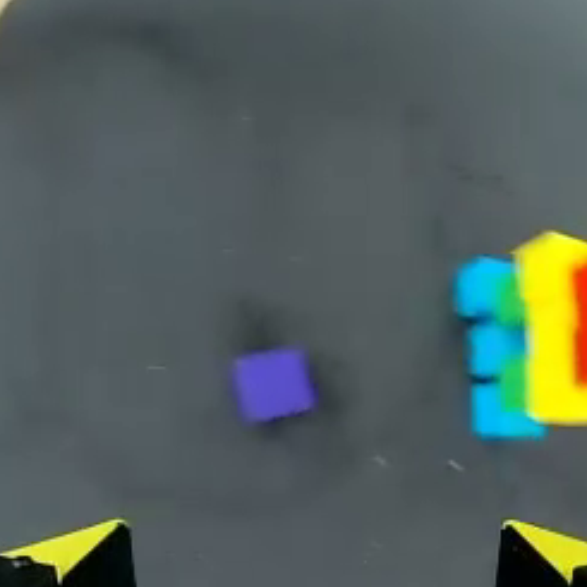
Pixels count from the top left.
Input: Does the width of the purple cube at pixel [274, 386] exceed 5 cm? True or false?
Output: false
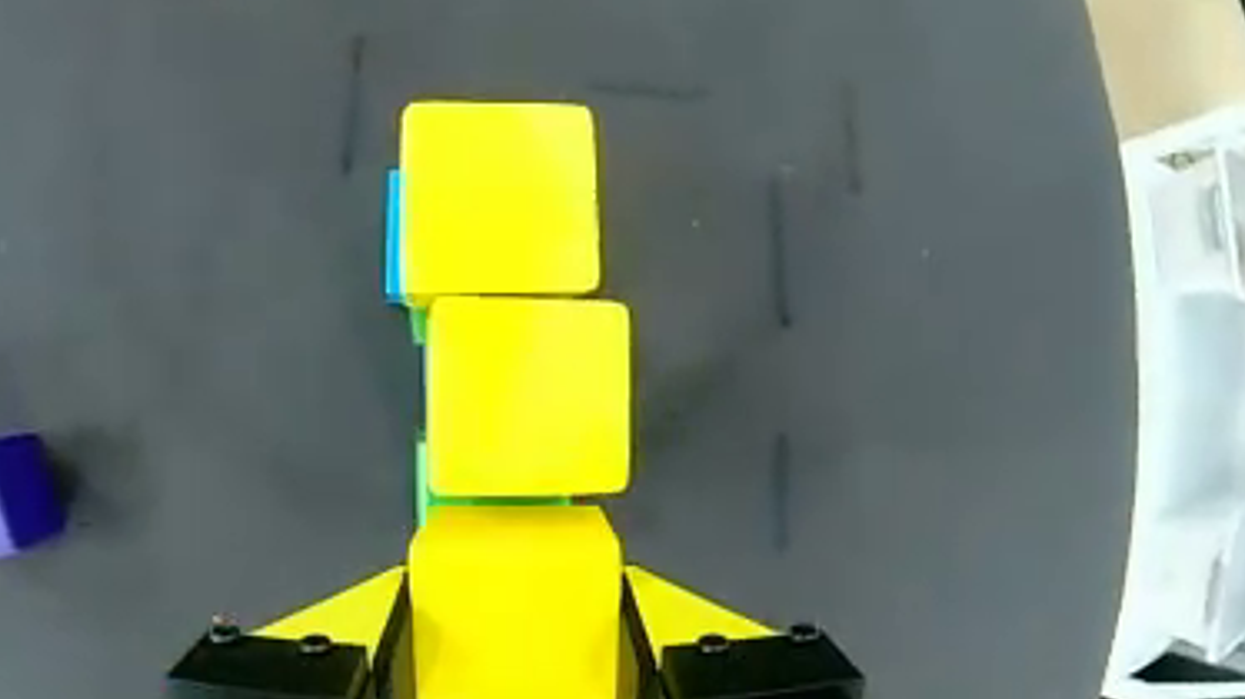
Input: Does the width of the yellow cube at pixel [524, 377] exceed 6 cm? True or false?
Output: false
